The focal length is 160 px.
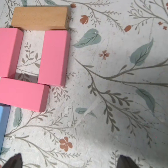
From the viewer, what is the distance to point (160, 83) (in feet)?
0.56

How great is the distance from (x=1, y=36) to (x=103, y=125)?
0.534 feet

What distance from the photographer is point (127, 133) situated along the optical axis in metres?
0.17

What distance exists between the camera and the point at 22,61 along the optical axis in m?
0.21

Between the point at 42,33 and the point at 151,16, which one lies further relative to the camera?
the point at 42,33

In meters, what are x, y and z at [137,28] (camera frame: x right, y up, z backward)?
(0.058, 0.058, -0.182)

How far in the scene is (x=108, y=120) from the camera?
0.572 ft

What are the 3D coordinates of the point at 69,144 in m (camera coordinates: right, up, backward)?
(-0.017, -0.061, -0.179)

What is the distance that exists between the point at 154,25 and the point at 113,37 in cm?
4.4

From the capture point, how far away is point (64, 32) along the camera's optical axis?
7.18 inches

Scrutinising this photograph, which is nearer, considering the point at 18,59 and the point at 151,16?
the point at 151,16

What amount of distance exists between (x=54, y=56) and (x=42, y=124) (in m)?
0.07

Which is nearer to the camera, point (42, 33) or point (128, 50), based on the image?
point (128, 50)

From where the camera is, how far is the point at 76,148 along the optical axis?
17.7cm

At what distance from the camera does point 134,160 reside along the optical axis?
165mm

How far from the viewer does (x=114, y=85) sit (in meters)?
0.18

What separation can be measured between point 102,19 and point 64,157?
6.07 inches
